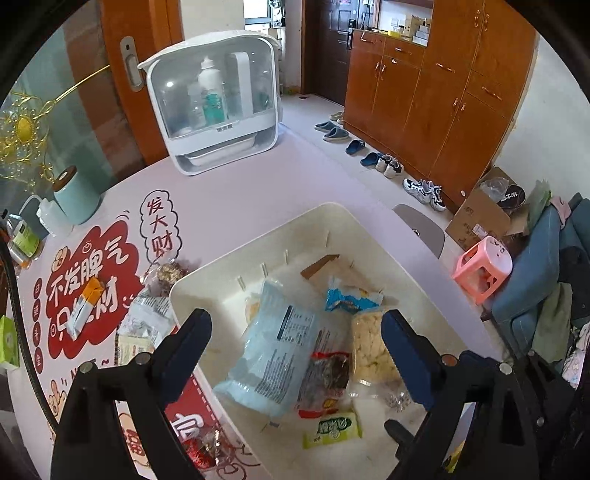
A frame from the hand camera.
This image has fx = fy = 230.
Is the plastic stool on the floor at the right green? No, it's pink.
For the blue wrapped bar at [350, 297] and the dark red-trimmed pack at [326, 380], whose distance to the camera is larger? blue wrapped bar
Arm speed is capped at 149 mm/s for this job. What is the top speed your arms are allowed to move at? My arms may move at up to 149 mm/s.
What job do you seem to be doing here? I seem to be moving packaged snacks between the table and the bin.
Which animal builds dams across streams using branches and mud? The beaver.
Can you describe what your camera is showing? Two dark gripper arms reach over a table with a red-and-white printed cover, where wrapped items lie in and around a plastic bin, with wooden cabinets, shoes and a sofa beyond.
